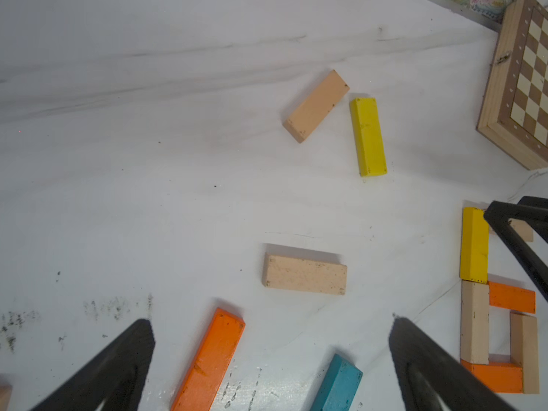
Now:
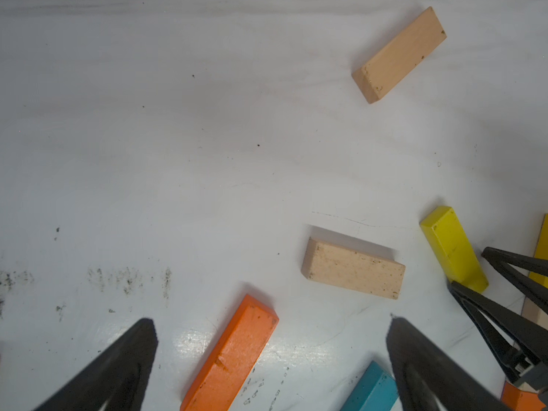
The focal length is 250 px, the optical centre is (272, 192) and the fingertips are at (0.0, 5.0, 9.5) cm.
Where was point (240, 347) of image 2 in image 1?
[214, 352]
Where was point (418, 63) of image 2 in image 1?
[330, 109]
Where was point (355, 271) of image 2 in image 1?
[304, 275]
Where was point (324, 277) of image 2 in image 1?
[279, 283]
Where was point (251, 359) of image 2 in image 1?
[225, 362]
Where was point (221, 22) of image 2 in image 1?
[179, 101]
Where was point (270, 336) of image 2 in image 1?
[239, 339]
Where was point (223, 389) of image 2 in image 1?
[203, 391]
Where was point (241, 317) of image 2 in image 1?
[212, 325]
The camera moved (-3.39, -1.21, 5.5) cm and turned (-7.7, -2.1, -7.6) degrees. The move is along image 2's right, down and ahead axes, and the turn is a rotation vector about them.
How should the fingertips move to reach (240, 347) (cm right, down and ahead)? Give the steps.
Match in image 1: (214, 352)
Lens distortion: small
With the camera's turn undone = (214, 352) rotated by (7.7, 2.1, 7.6) degrees = (210, 300)
Shift in y = 300 - 347 = -47 px
Pixels from centre = 300 - 192 = 108 px
Depth = (focal length * move down - pixels from centre * move ahead) / shift = (250 * (-1.21) - 108 * 5.5) / (-47) = (-302.5 - 594) / (-47) = -896.5 / (-47) = 19.1 cm
Right of the camera ~ -2.5 cm
Down from the camera ~ 11.1 cm
Offset = (right, down, depth) - fingertips = (-2.5, 11.1, 19.1) - (0.0, 5.0, 9.5) = (-2.5, 6.1, 9.6) cm
Would the fingertips close on that exact spot? no
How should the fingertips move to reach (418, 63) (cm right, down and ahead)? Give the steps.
Match in image 1: (330, 109)
Lens distortion: small
With the camera's turn undone = (330, 109) rotated by (7.7, 2.1, 7.6) degrees = (357, 79)
Shift in x = 357 - 418 = -61 px
Pixels from centre = 357 - 272 = 85 px
Depth = (focal length * move right - pixels from centre * move ahead) / shift = (250 * (-3.39) - 85 * 5.5) / (-61) = (-847.5 - 467.5) / (-61) = -1315 / (-61) = 21.6 cm
Right of the camera ~ 12.6 cm
Down from the camera ~ -10.5 cm
Offset = (right, down, depth) - fingertips = (12.6, -10.5, 21.6) - (0.0, 5.0, 9.5) = (12.6, -15.5, 12.1) cm
Would the fingertips close on that exact spot? no
